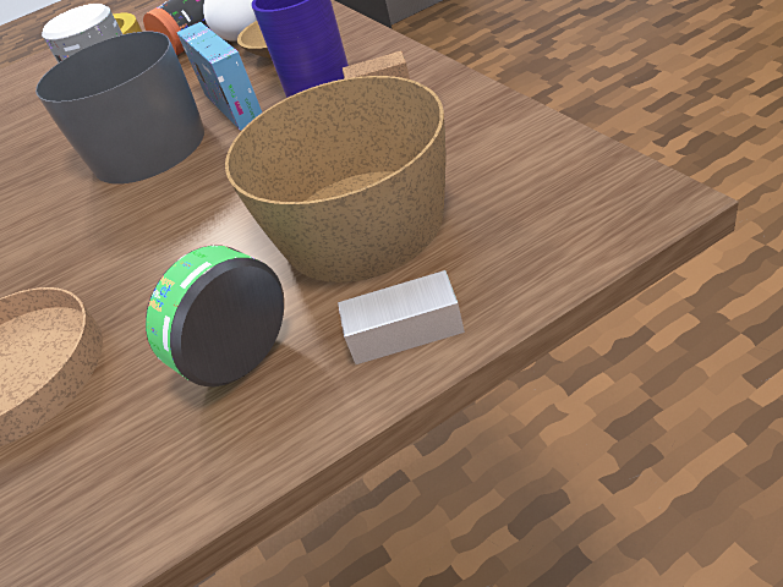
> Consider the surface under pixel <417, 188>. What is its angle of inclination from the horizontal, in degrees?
Approximately 82 deg.
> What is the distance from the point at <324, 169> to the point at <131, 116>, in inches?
Approximately 7.6 inches.
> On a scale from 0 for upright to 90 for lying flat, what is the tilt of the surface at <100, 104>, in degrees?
Approximately 1 deg.
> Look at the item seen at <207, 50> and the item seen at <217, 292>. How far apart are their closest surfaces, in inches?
Approximately 10.9 inches.
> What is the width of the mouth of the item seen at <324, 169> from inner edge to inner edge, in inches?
Approximately 6.0 inches.
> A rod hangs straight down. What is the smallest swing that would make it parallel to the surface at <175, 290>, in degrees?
Approximately 68 deg.
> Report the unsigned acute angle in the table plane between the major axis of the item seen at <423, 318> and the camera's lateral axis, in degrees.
Approximately 11 deg.
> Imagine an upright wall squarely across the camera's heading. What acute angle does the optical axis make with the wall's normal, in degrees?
Approximately 43 deg.
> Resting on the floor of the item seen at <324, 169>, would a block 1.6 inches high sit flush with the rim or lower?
Yep.
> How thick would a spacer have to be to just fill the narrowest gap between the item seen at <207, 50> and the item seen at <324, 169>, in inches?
Approximately 5.9 inches.
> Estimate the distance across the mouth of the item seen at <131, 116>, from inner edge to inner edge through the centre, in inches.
Approximately 5.1 inches.
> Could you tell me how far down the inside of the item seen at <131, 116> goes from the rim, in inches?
Approximately 3.6 inches.
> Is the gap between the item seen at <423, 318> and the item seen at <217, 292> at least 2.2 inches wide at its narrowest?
Nope.
